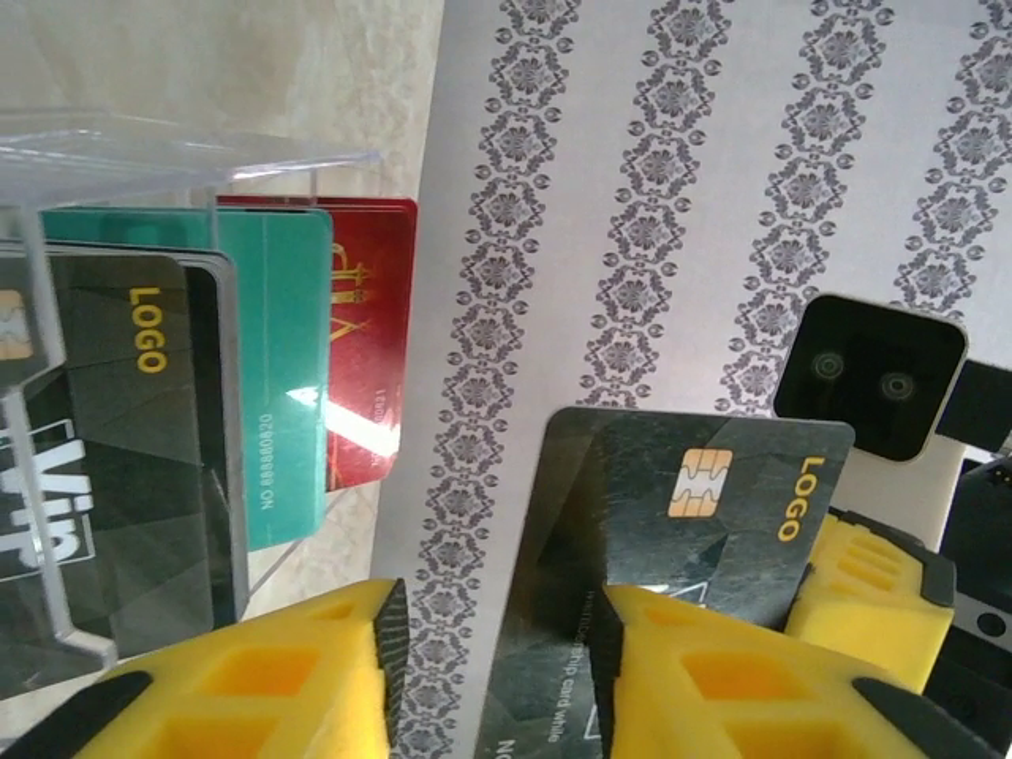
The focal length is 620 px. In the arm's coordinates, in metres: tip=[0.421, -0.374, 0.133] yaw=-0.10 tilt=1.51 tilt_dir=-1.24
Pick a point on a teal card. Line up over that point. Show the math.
Teal card: at (279, 249)
Where the gripper would land: (500, 611)
Offset right in the picture ≈ 0.054 m (measured parallel to the ground, though from here the point appears left of the landing spot)
Offset up in the picture ≈ -0.037 m (measured parallel to the ground, though from here the point appears above the landing spot)
Picture right, in the arm's axes = (cos(yaw), sin(yaw)) = (cos(-0.10), sin(-0.10)) = (0.995, -0.100)
Picture up, in the arm's axes = (-sin(yaw), cos(yaw)) = (0.100, 0.995)
Move = offset right × picture right + offset up × picture up = 0.054 × (0.995, -0.100) + (-0.037) × (0.100, 0.995) = (0.050, -0.042) m
Target = tip + move = (0.421, -0.374) + (0.050, -0.042) = (0.471, -0.416) m
Distance to move = √(0.050² + (-0.042)²) = 0.065 m
Lined up before moving (within 0.02 m)? 0.065 ≥ 0.02, so no
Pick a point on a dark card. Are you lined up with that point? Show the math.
Dark card: at (693, 506)
Where the gripper would land: (500, 611)
Offset right in the picture ≈ 0.019 m
Offset up in the picture ≈ -0.005 m (measured parallel to the ground, though from here the point appears above the landing spot)
Picture right, in the arm's axes = (cos(yaw), sin(yaw)) = (cos(-0.10), sin(-0.10)) = (0.995, -0.100)
Picture up, in the arm's axes = (-sin(yaw), cos(yaw)) = (0.100, 0.995)
Move = offset right × picture right + offset up × picture up = 0.019 × (0.995, -0.100) + (-0.005) × (0.100, 0.995) = (0.018, -0.007) m
Target = tip + move = (0.421, -0.374) + (0.018, -0.007) = (0.439, -0.381) m
Distance to move = √(0.018² + (-0.007)²) = 0.019 m
Lined up (within 0.02 m)? 0.019 < 0.02, so yes
